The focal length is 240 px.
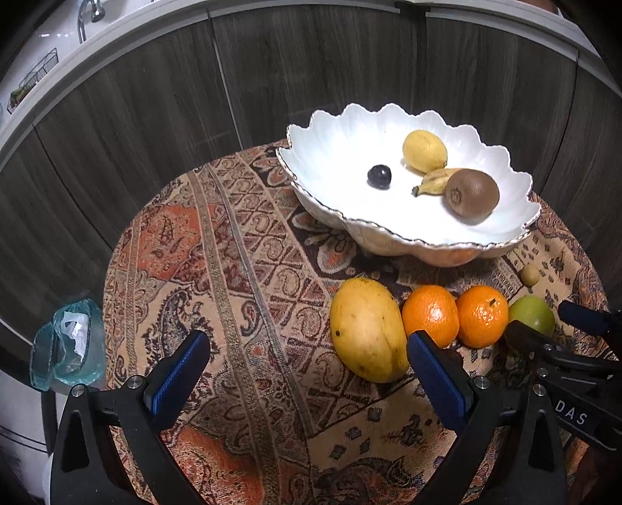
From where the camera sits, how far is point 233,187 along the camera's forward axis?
0.970ft

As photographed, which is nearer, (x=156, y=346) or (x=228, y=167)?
(x=156, y=346)

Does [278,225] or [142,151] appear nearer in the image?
[278,225]

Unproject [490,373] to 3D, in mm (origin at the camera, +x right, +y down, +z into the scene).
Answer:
(139, 84, 129)

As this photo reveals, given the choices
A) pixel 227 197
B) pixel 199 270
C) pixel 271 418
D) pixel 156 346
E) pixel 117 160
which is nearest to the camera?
pixel 271 418

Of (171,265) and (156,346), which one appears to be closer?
(156,346)

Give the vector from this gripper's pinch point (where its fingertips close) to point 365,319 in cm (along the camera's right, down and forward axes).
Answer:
(3.5, 0.0, 1.2)

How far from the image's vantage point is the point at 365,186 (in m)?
0.261

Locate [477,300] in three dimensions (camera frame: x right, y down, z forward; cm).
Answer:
(11.9, 2.6, 13.6)

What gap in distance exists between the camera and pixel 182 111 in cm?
32.7

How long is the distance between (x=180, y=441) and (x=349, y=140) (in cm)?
37.4

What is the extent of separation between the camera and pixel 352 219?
5.78 inches

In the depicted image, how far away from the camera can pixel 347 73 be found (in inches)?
14.92

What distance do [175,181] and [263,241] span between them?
23.1 centimetres

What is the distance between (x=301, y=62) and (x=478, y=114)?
1.193 feet

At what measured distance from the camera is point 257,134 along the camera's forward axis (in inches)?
16.79

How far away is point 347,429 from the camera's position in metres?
0.126

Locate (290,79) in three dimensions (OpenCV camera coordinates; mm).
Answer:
(-33, -354, 359)

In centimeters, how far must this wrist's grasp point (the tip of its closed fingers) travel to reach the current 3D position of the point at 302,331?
4.4

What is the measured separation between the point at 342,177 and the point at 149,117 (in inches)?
14.52

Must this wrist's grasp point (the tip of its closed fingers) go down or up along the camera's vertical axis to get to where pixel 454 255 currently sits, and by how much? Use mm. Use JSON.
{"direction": "up", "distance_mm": 40}

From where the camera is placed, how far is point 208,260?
0.731ft

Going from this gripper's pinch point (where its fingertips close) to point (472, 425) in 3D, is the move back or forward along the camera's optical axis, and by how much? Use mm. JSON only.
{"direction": "back", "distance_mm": 86}

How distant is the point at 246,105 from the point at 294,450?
0.503 m

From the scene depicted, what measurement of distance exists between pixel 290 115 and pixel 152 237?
0.355m

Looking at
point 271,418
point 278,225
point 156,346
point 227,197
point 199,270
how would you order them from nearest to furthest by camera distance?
point 271,418 < point 156,346 < point 199,270 < point 278,225 < point 227,197

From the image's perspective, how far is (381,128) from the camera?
0.974 ft
